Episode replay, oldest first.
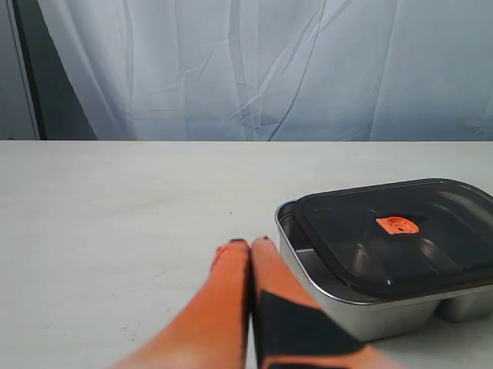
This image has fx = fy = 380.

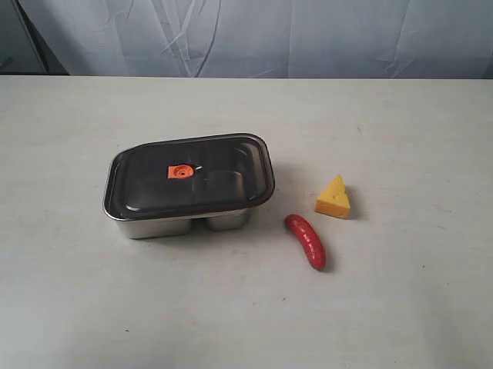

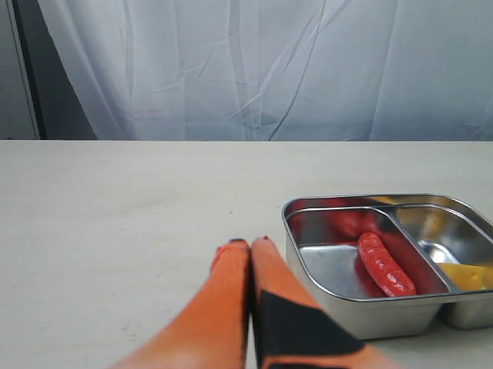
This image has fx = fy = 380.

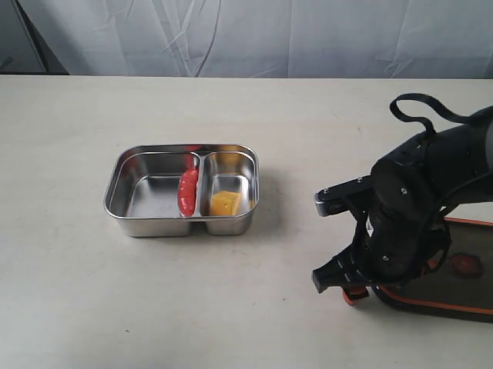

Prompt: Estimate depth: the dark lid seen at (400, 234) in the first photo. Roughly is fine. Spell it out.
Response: Thirty-four centimetres

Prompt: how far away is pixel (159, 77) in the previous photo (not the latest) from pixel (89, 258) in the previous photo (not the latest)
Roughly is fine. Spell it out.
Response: Thirty-nine centimetres

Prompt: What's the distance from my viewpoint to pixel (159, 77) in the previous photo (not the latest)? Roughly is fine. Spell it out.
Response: Sixty-nine centimetres

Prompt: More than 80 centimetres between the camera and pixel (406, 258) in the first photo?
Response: No

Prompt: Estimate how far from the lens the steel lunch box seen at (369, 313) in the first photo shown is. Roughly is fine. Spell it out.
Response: Thirty centimetres

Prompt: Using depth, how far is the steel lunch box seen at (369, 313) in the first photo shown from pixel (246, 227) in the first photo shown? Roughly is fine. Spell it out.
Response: Nineteen centimetres

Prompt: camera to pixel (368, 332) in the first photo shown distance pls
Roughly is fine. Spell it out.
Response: Thirty-one centimetres

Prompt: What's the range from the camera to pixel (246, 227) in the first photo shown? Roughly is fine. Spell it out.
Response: Forty-six centimetres

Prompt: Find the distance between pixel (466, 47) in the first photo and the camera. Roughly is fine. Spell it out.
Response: Seventy centimetres

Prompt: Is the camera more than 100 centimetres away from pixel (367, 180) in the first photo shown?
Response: No

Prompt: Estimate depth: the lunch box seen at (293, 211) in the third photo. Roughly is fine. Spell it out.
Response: Forty-one centimetres

